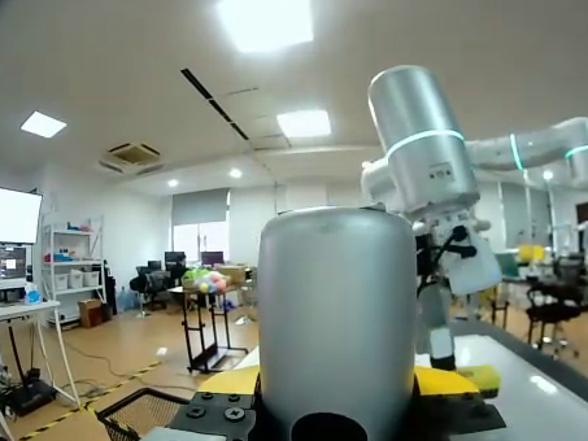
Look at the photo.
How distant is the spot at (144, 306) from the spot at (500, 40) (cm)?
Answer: About 647.6 cm
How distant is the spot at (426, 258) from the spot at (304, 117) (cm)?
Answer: About 321.6 cm
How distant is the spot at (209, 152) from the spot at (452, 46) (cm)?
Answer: About 360.4 cm
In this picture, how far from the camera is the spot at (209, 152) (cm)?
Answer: About 416.0 cm
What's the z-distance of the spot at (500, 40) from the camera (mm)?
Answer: About 1395 mm
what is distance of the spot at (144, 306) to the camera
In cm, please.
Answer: About 471.6 cm
